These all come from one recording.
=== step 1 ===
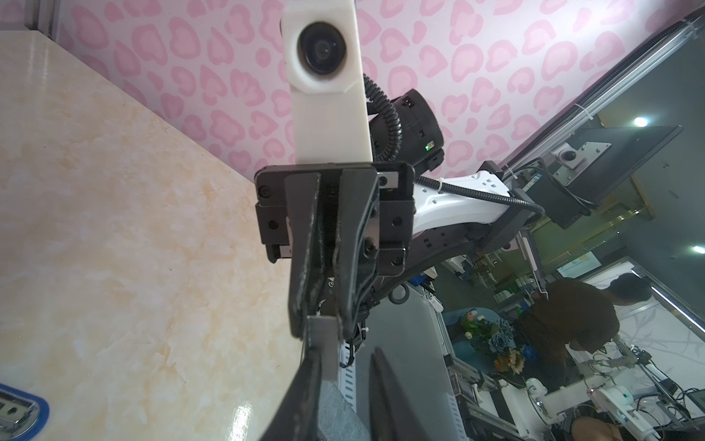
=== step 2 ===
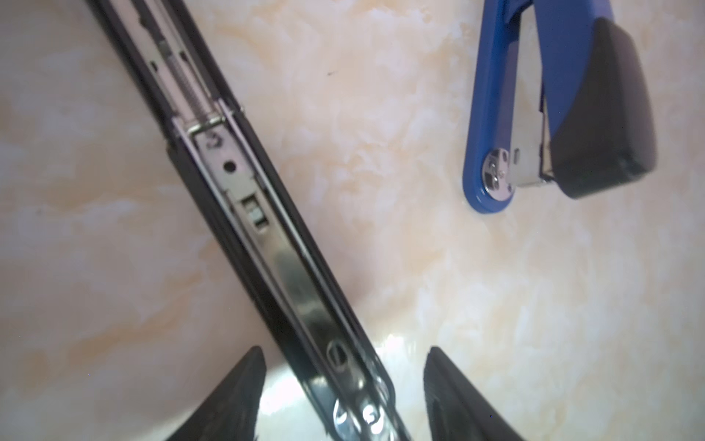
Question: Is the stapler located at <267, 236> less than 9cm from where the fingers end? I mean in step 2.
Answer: yep

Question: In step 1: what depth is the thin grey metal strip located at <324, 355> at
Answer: 9cm

